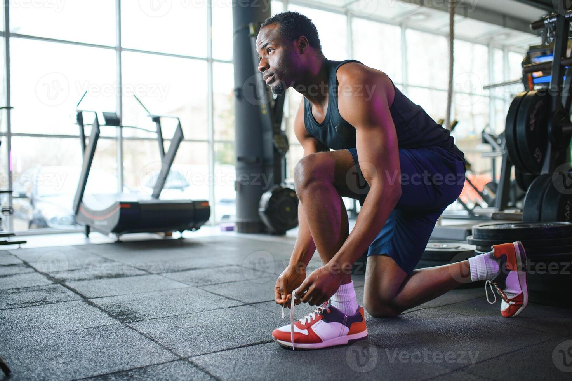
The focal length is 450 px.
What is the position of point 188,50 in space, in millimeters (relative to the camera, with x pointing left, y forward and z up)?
(1534, 7031, 2194)

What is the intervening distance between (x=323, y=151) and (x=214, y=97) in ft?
19.9

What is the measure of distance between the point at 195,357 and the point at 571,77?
9.96 ft

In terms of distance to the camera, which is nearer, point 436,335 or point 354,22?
point 436,335

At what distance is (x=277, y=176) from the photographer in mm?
5273

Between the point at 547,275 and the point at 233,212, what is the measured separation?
253 inches

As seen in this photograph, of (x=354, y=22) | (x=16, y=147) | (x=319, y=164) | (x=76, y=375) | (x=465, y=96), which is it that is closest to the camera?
(x=76, y=375)

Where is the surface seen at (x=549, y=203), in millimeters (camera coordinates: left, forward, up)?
(-1338, 2279, -64)

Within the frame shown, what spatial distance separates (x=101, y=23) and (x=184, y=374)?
255 inches

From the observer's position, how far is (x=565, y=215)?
7.39ft

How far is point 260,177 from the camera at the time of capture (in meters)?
5.38

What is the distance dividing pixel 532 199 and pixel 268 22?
1.73 meters

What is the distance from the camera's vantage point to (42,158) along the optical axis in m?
6.06

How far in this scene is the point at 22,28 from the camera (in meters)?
5.84

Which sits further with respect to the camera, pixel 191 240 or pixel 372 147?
pixel 191 240

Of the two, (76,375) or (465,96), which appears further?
(465,96)

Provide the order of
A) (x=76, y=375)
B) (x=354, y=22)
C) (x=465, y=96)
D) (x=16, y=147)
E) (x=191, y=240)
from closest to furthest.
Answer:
(x=76, y=375) → (x=191, y=240) → (x=16, y=147) → (x=354, y=22) → (x=465, y=96)

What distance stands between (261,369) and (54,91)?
6.21 m

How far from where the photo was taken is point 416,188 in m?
1.44

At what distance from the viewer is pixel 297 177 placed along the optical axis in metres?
1.34

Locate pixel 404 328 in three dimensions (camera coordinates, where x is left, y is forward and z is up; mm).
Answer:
(-392, 1486, -456)

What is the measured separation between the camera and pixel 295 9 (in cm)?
798

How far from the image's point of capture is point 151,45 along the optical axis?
673cm
